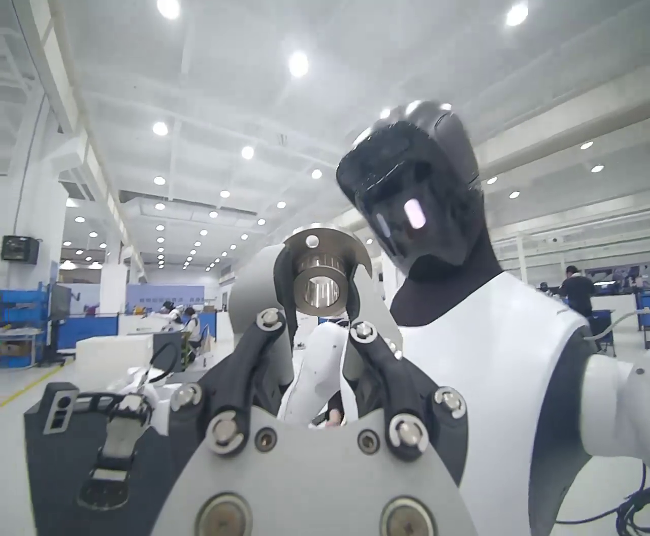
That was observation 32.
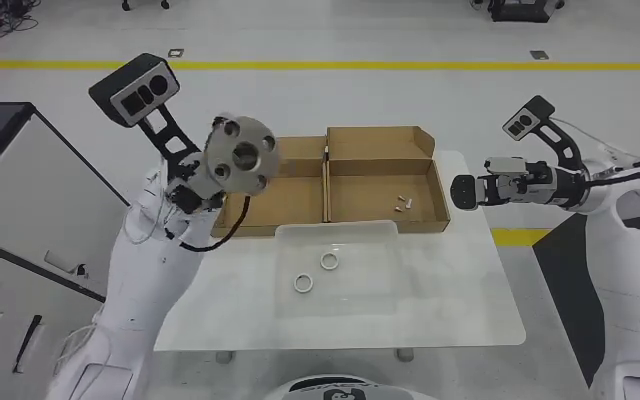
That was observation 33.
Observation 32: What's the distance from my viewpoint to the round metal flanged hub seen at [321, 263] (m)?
0.12 m.
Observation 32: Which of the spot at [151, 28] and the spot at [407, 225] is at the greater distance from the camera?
The spot at [151, 28].
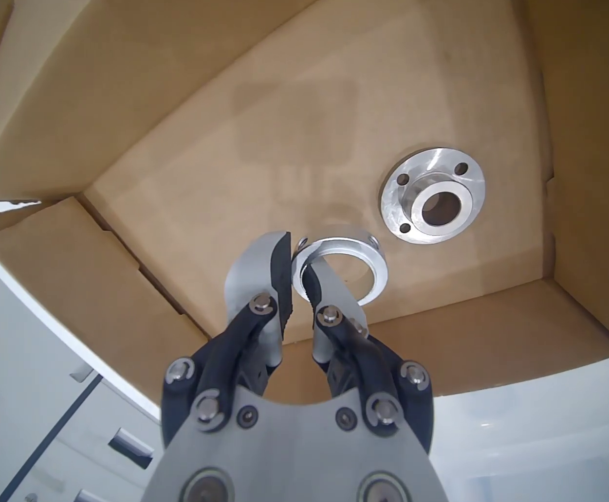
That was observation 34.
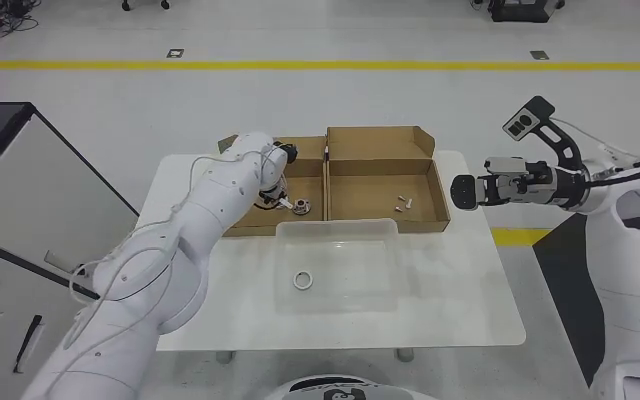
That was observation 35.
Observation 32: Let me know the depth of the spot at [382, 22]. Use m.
2.57 m.
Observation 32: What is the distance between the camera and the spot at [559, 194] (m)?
4.30 m.
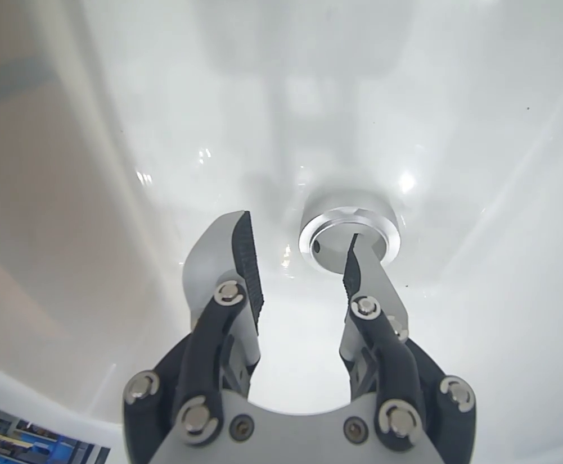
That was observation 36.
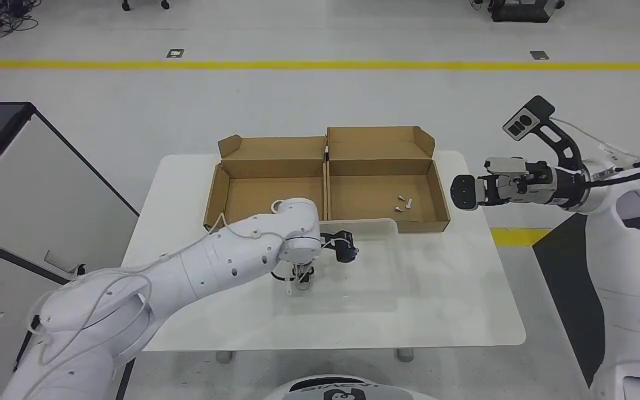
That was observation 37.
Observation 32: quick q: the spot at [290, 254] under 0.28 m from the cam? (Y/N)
Y.
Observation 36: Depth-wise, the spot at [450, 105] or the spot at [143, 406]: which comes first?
The spot at [143, 406].
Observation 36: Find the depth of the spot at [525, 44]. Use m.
0.08 m.
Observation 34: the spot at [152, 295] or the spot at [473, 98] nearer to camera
The spot at [473, 98].
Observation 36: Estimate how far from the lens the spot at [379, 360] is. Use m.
0.07 m.
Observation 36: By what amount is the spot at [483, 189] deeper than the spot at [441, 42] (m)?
0.03 m.
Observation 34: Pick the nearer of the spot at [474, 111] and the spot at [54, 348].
The spot at [474, 111].
